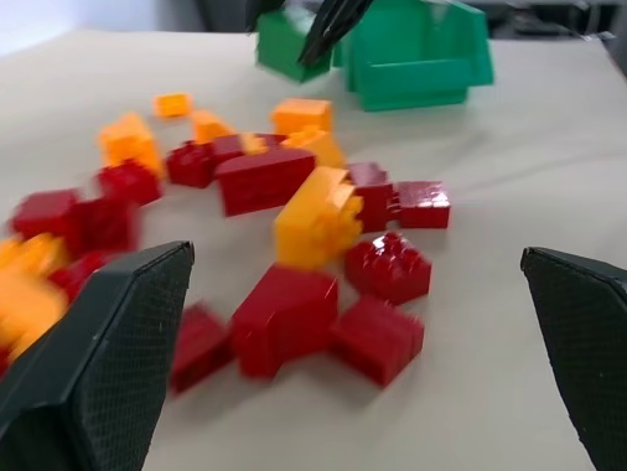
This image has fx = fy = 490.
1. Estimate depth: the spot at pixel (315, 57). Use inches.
13 in from the camera.
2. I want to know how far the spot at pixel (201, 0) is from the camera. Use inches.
Close to 40 in.
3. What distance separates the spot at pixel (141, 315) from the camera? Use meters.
About 0.07 m from the camera.
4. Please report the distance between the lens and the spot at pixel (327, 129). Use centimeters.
38 cm, roughly.
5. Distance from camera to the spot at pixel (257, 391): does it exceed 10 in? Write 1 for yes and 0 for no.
0
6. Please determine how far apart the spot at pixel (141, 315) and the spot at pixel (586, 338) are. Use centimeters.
About 7 cm apart.
